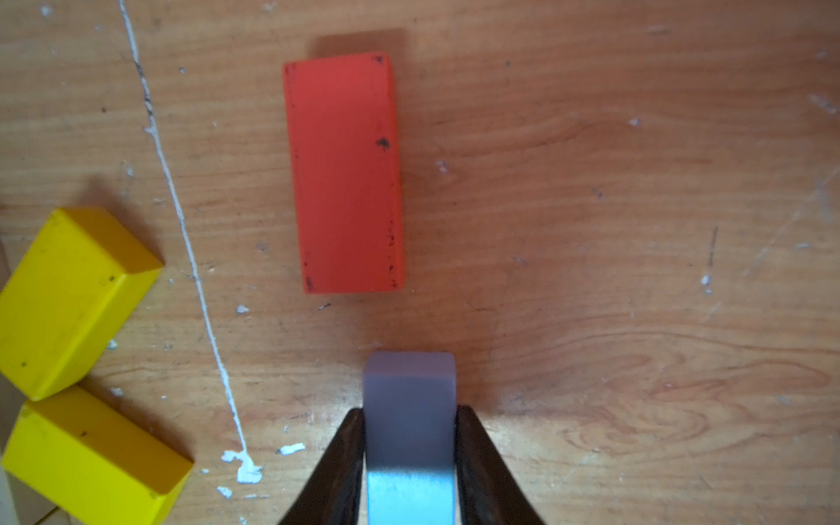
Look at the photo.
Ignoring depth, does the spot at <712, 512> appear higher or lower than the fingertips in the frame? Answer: The spot at <712, 512> is lower in the frame.
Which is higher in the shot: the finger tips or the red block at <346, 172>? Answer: In the shot, the red block at <346, 172> appears higher than the finger tips.
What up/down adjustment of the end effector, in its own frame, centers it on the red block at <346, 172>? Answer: About 70 millimeters up.
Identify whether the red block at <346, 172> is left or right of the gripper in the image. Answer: Left, as far as I can tell.
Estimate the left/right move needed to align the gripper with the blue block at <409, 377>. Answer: From here, 1 millimeter left.
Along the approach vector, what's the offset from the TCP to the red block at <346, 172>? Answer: 22 millimeters.
